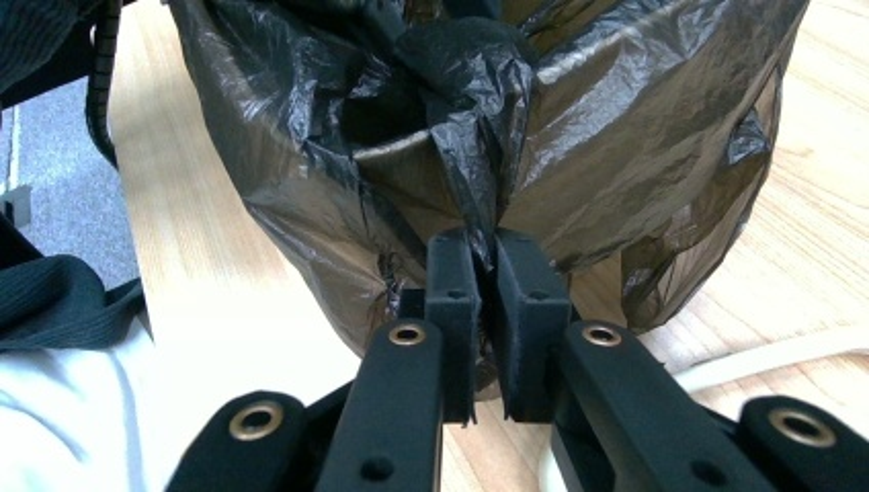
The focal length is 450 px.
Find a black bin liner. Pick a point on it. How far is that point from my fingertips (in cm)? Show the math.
Where the fingertips would meet: pixel (468, 279), depth ≈ 11.2 cm
Black bin liner: pixel (568, 124), depth ≈ 8.9 cm
Ahead = object depth - fingertip depth = 8.9 - 11.2 = -2.3 cm
Right of the fingertips ≈ 1.8 cm
Down from the fingertips ≈ -3.3 cm
Total distance = sqrt(ahead^2 + right^2 + down^2) = sqrt((-2.3)^2 + 1.8^2 + (-3.3)^2) = 4.4 cm
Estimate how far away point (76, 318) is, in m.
0.298
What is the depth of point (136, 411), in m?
0.263
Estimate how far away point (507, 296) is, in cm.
8.2
